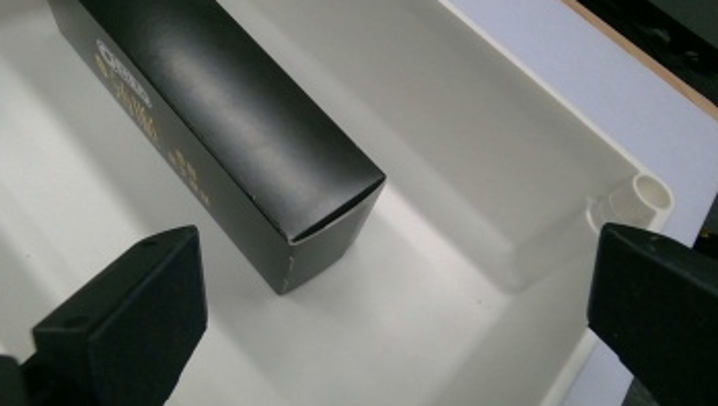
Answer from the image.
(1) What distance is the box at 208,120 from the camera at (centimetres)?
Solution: Close to 16.3 cm.
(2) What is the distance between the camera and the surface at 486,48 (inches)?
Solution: Its depth is about 7.8 in.
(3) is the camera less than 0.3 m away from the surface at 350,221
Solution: Yep
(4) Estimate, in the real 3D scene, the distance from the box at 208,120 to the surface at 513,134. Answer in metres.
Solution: About 0.134 m.
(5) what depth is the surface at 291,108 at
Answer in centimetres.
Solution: Looks like 17.5 cm.
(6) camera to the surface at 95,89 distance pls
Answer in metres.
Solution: 0.222 m or so.
